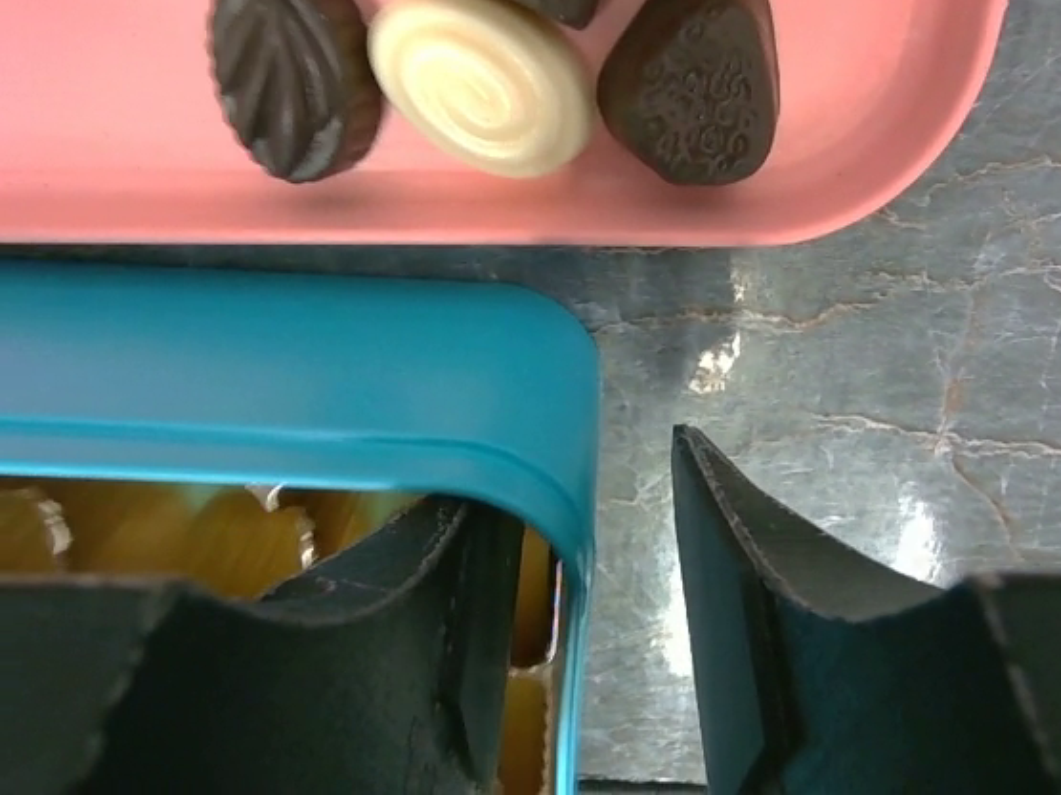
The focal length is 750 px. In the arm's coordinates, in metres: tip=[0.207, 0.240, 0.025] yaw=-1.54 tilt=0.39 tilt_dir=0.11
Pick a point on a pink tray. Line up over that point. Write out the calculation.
Pink tray: pixel (117, 144)
Where the gripper would land: (598, 442)
Error right in the image ≈ -0.087 m
Error up in the image ≈ 0.058 m
Image right, in the arm's axes = (cos(yaw), sin(yaw)) = (cos(-1.54), sin(-1.54)) = (0.031, -1.000)
Image up, in the arm's axes = (-sin(yaw), cos(yaw)) = (1.000, 0.031)
Move = error right × image right + error up × image up = -0.087 × (0.031, -1.000) + 0.058 × (1.000, 0.031) = (0.055, 0.089) m
Goal = tip + move = (0.207, 0.240) + (0.055, 0.089) = (0.262, 0.329) m
Distance to move = √(0.055² + 0.089²) = 0.105 m
Lined up to begin with (within 0.02 m)? 0.105 ≥ 0.02, so no
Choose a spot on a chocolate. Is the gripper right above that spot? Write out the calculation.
Chocolate: pixel (691, 69)
Where the gripper would land: (598, 442)
Error right in the image ≈ 0.015 m
Error up in the image ≈ 0.072 m
Image right, in the arm's axes = (cos(yaw), sin(yaw)) = (cos(-1.54), sin(-1.54)) = (0.031, -1.000)
Image up, in the arm's axes = (-sin(yaw), cos(yaw)) = (1.000, 0.031)
Move = error right × image right + error up × image up = 0.015 × (0.031, -1.000) + 0.072 × (1.000, 0.031) = (0.072, -0.013) m
Goal = tip + move = (0.207, 0.240) + (0.072, -0.013) = (0.279, 0.227) m
Distance to move = √(0.072² + (-0.013)²) = 0.073 m
Lined up (within 0.02 m)? 0.073 ≥ 0.02, so no
